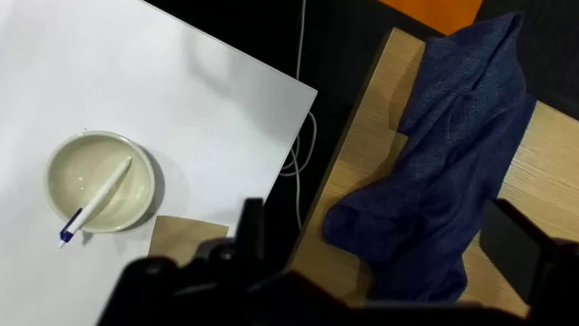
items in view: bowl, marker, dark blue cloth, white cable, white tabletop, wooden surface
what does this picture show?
a view from above of a white tabletop with a pale bowl holding a marker, next to a wooden surface with a dark blue cloth on it, with black gripper parts along the bottom.

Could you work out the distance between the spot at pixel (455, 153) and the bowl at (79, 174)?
approximately 22 inches

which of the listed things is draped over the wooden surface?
cloth

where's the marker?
it's resting in the bowl, with one end sticking out over the rim.

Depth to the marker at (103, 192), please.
approximately 22 inches

